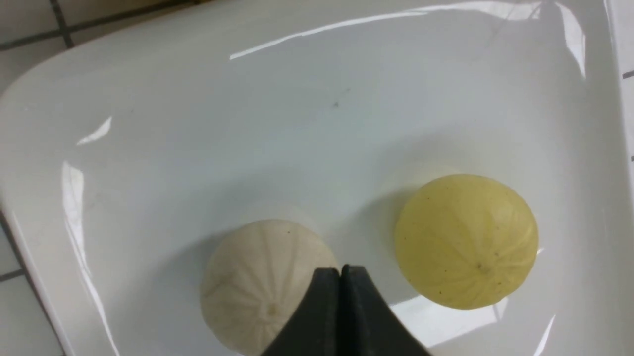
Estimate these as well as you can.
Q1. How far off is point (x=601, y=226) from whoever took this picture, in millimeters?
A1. 227mm.

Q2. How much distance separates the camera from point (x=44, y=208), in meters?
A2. 0.158m.

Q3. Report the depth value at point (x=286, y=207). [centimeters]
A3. 18.2cm.

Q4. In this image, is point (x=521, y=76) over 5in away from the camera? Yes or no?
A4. Yes.

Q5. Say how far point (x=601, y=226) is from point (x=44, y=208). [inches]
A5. 9.8in.

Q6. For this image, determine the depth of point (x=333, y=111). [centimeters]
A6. 18.0cm.

